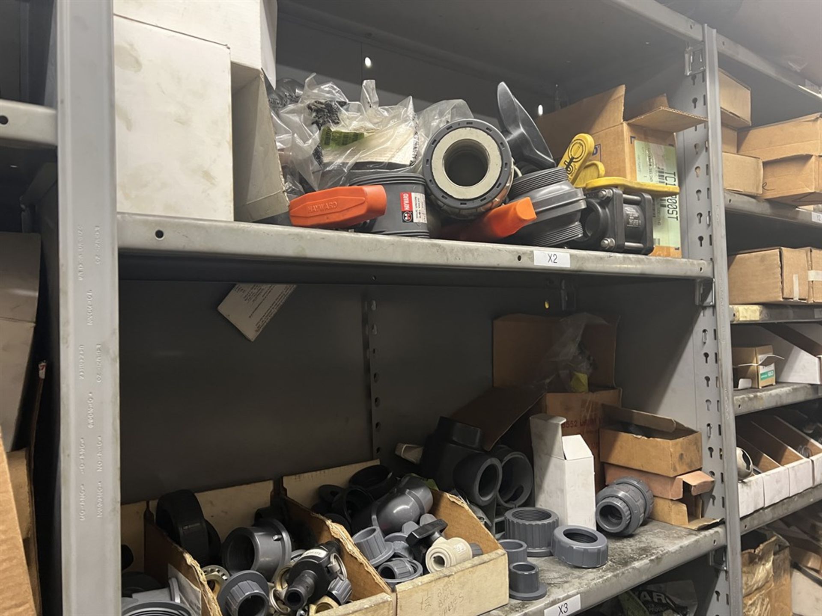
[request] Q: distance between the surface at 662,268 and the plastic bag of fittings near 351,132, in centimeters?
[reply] It comes to 57.9 centimeters.
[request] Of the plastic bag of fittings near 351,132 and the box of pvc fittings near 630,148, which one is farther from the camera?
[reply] I'd go with the box of pvc fittings.
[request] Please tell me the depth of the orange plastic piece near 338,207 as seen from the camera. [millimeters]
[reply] 965 millimeters, roughly.
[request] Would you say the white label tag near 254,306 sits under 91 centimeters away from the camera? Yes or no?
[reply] no
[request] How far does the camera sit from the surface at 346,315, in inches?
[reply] I'd estimate 55.8 inches.
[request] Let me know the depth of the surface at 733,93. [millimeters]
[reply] Estimated at 1560 millimeters.
